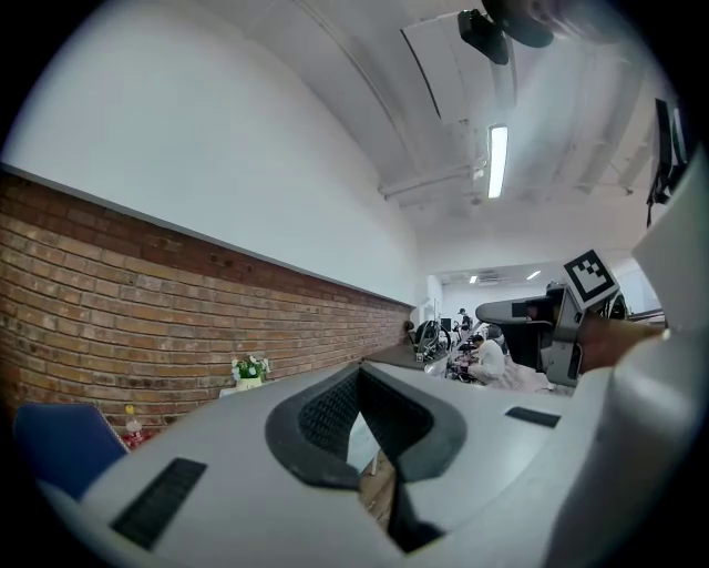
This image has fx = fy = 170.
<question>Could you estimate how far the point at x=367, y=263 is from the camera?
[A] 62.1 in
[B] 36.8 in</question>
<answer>A</answer>
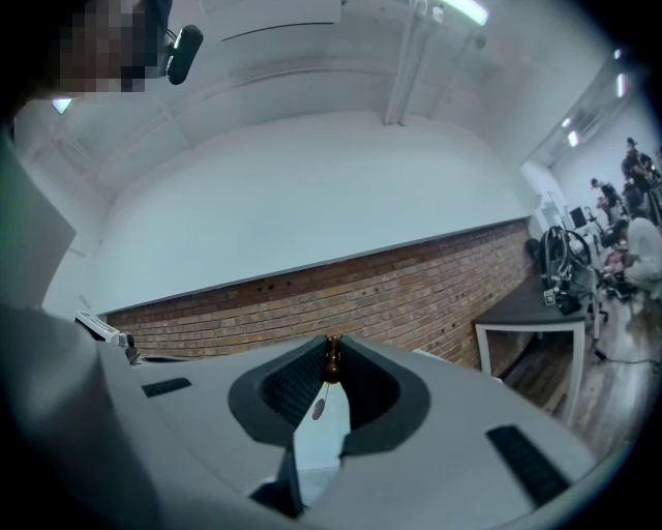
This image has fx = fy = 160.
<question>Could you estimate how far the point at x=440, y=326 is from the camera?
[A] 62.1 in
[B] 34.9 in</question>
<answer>B</answer>
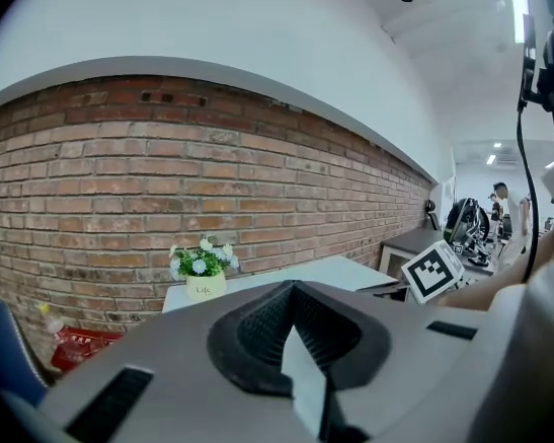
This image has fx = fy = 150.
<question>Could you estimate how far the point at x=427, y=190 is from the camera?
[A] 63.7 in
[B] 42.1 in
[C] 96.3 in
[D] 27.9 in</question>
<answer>A</answer>
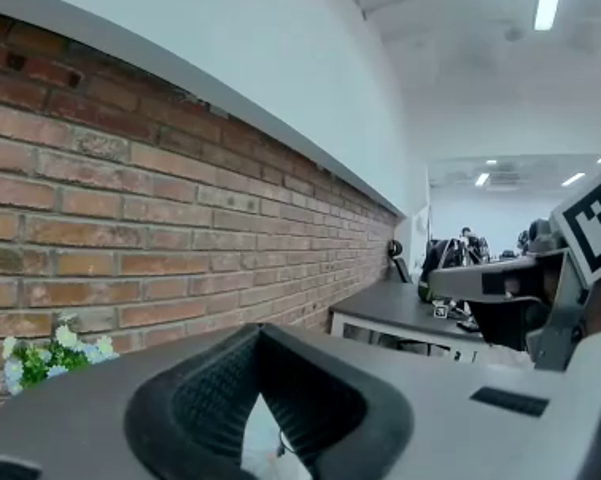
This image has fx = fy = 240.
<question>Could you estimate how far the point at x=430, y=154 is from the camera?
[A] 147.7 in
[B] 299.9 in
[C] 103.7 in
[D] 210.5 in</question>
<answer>C</answer>
